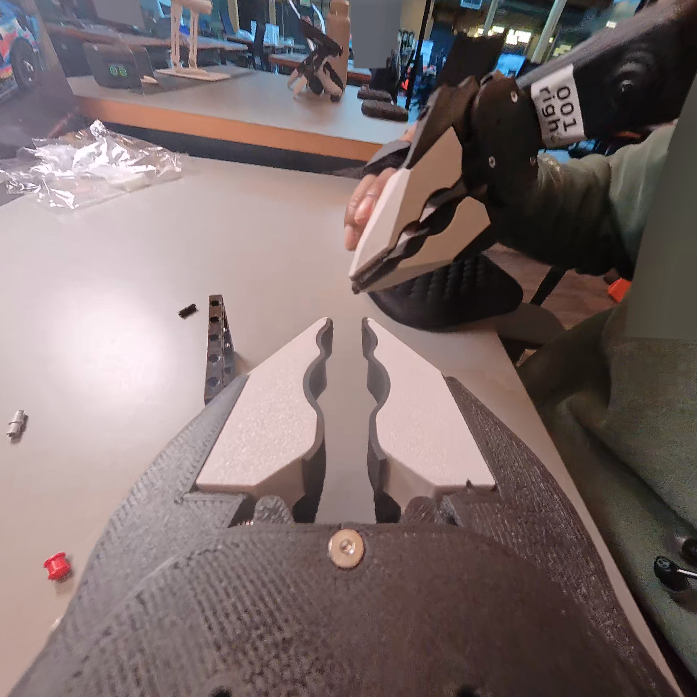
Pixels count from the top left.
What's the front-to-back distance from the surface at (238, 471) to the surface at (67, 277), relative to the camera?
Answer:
That's about 207 millimeters.
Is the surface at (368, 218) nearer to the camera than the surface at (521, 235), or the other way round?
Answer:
Going with the surface at (368, 218).
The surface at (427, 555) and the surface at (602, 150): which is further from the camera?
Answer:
the surface at (602, 150)
